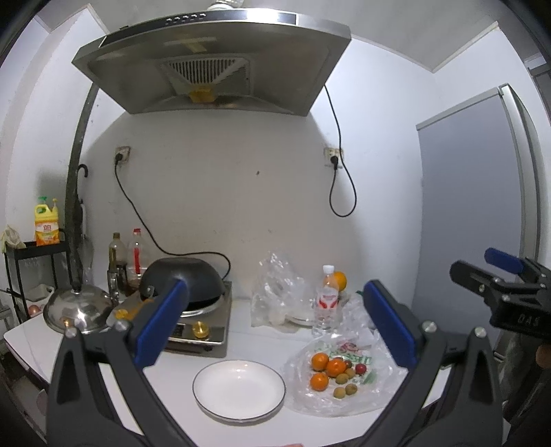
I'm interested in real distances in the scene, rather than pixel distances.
* **straight-line distance the point at column 116, row 214 to the point at column 216, row 77:** 74.9 cm.
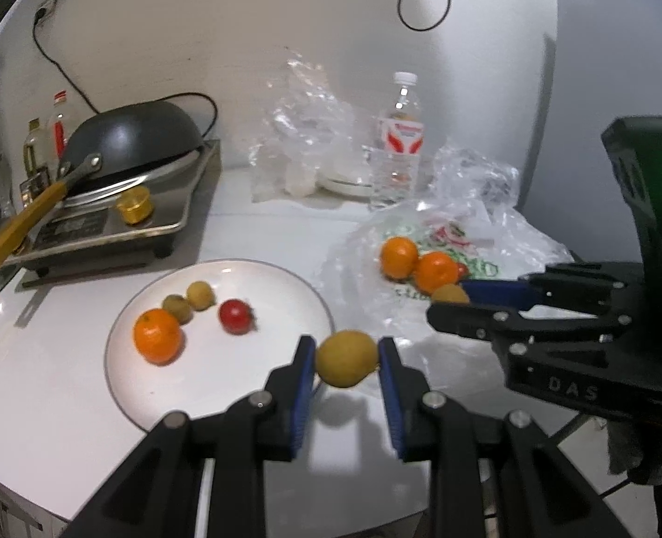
* **straight-line distance the point at column 189, row 157 to the point at column 127, row 391:** 36.2 cm.
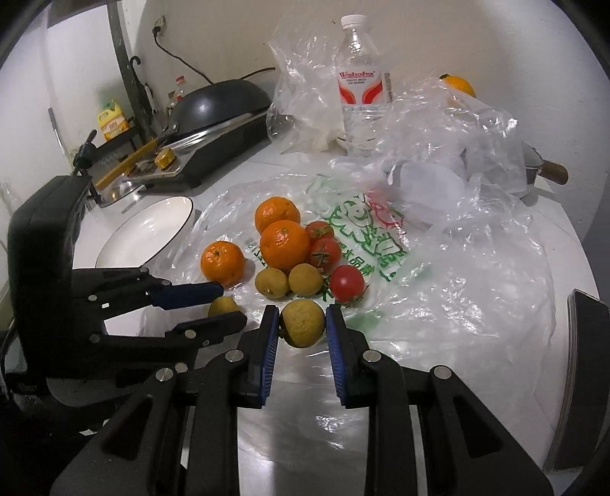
* **straight-line distance the point at column 364, row 251 to the point at column 289, row 399:** 13.8 cm.
